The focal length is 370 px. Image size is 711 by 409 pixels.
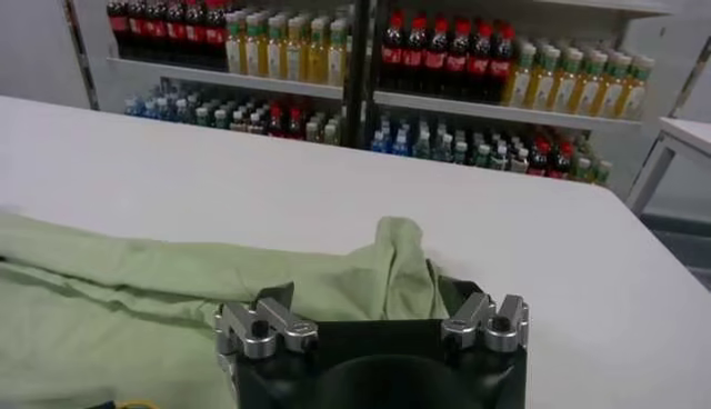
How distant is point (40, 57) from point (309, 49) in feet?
5.83

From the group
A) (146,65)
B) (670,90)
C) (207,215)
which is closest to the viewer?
(207,215)

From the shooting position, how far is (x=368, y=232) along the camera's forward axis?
42.0cm

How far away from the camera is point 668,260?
427mm

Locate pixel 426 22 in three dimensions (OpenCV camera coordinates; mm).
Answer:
(214, -600, 1183)

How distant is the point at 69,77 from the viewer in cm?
203.9

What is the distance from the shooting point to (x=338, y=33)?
3.943 feet

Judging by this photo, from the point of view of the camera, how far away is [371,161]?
582 mm

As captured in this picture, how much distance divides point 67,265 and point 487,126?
4.774 ft

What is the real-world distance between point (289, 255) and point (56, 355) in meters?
0.19

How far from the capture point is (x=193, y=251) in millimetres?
361

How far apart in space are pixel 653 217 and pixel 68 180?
248.1cm

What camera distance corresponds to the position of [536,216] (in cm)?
48.6

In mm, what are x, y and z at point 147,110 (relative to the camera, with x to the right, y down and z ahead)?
(-810, -375, 1395)

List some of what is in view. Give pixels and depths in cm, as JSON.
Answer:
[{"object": "shirt", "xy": [389, 260], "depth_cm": 32.9}]

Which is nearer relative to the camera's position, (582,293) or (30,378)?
(30,378)

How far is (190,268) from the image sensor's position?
34.0cm

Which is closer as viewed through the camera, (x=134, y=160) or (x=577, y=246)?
(x=577, y=246)
